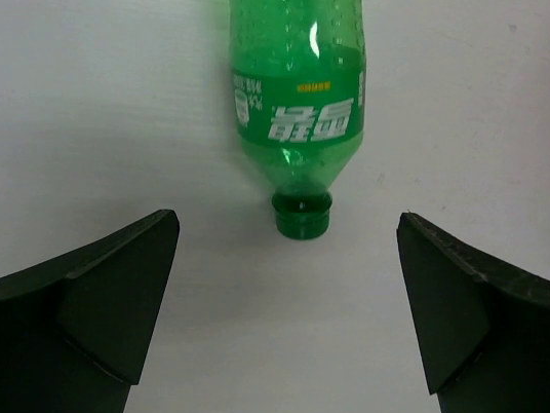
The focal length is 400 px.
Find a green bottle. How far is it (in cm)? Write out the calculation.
Pixel: (298, 79)
Endpoints: (232, 82), (364, 82)
Size in pixels = 364 − 232 = 132 px
Real size ≈ 5.7 cm
Distance from the camera = focal length × real size / size in pixels = 400 × 5.7 / 132 = 17.3 cm
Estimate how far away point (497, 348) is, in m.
0.075
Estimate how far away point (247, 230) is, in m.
0.234
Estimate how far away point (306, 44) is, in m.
0.160
